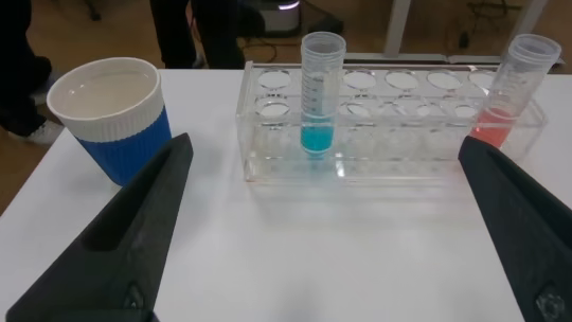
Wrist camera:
Operator: Which is further off, the surface at x=213, y=209 or the surface at x=29, y=142?
Robot: the surface at x=29, y=142
Operator: how far is the surface at x=115, y=0 from the surface at x=539, y=117 in real life
Robot: 263.1 cm
Operator: What distance is the surface at x=117, y=132 from the camera at?
Robot: 24.4 cm
Operator: Compare the depth of the surface at x=558, y=284 and the surface at x=115, y=0; which is closer to the camera?
Robot: the surface at x=558, y=284
Operator: I'd like to know the distance between the surface at x=213, y=209 and the surface at x=558, y=284.
Robot: 24.2 cm
Operator: How far into the scene is the surface at x=358, y=229, counting from the camera?
Robot: 27.3 cm
Operator: distance from camera to the surface at x=539, y=117?
Robot: 24.8 cm
Operator: So how far is the surface at x=358, y=229 from the surface at x=29, y=142?
Robot: 153.9 cm
